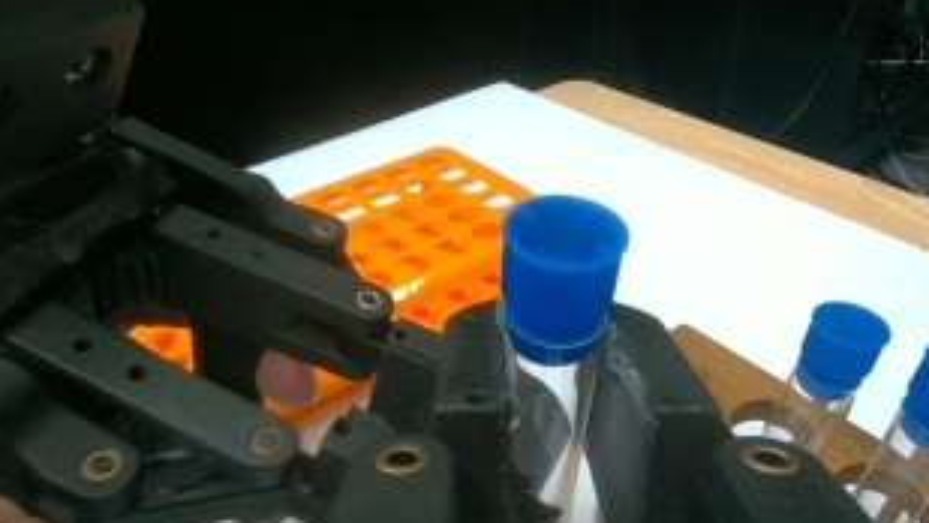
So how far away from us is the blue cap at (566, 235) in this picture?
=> 7.3 cm
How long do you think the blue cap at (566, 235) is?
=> 1.9 cm
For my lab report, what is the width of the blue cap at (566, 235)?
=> 1.2 cm
